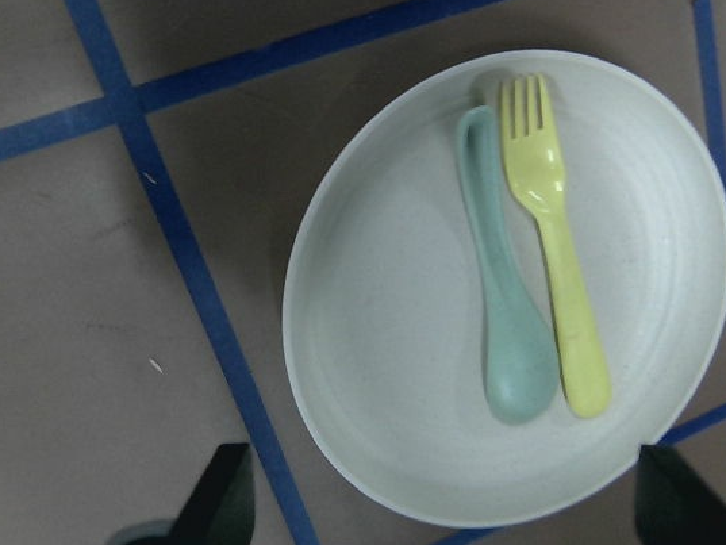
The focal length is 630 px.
Operator: How far away from the viewer does the surface at x=6, y=394 sit?
Robot: About 0.245 meters from the camera.
Operator: Along the viewing direction, how far away is the surface at x=119, y=306?
Robot: About 0.245 meters.
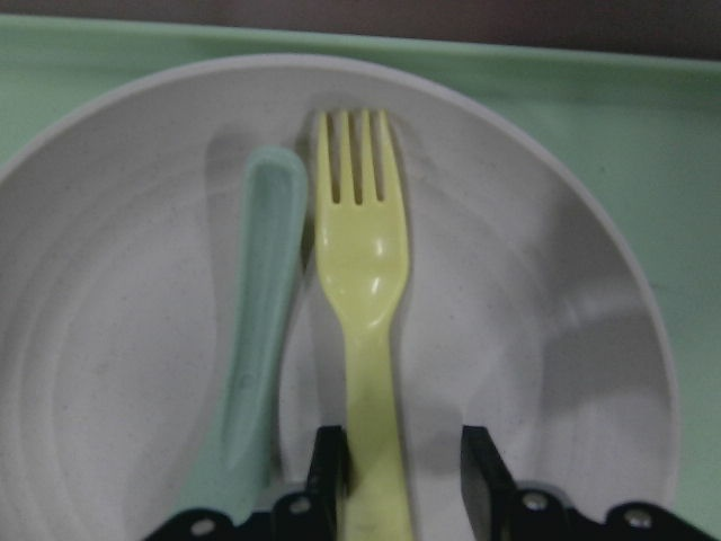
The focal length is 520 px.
Operator: How far away from the viewer does the surface at x=353, y=462 sit?
Robot: About 0.152 meters from the camera.
Operator: Along the viewing direction, how far away is the surface at x=142, y=117?
Robot: About 0.126 meters.
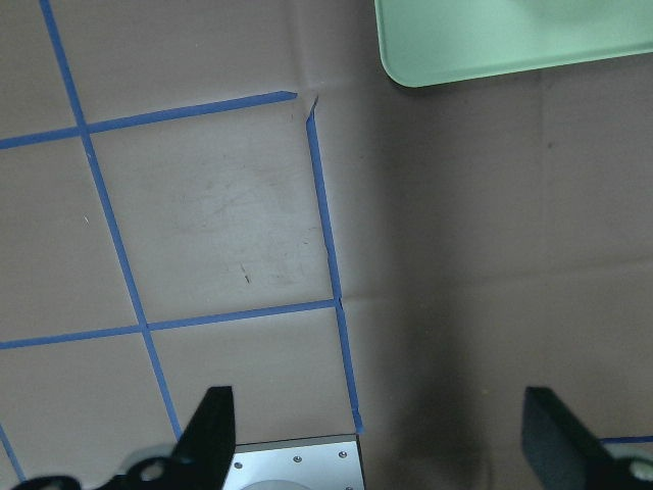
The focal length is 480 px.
Operator: How far away from the viewer does the surface at x=288, y=423 sit?
Robot: About 0.624 meters from the camera.
Operator: Along the viewing direction, how far away is the surface at x=476, y=311?
Robot: About 0.564 meters.
